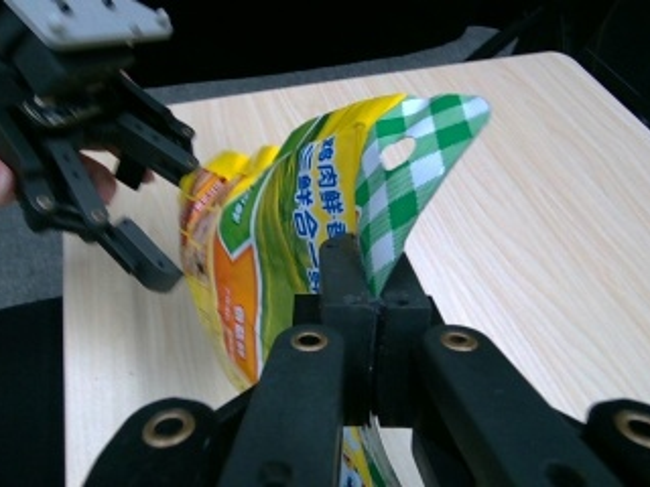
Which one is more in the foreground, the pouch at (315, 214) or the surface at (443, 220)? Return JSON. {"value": "pouch at (315, 214)"}
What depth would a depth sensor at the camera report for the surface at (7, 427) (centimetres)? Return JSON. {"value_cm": 33.4}
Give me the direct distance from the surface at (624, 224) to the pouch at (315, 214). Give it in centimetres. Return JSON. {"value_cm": 40.1}
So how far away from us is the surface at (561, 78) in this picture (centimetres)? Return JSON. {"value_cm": 53.1}
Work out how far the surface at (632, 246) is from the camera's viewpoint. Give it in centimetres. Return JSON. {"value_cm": 39.2}
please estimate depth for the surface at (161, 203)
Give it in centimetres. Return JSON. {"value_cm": 37.6}
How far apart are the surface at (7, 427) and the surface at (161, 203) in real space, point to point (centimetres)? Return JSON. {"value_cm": 20.9}
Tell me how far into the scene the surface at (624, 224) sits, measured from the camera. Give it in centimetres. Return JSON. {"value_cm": 40.6}
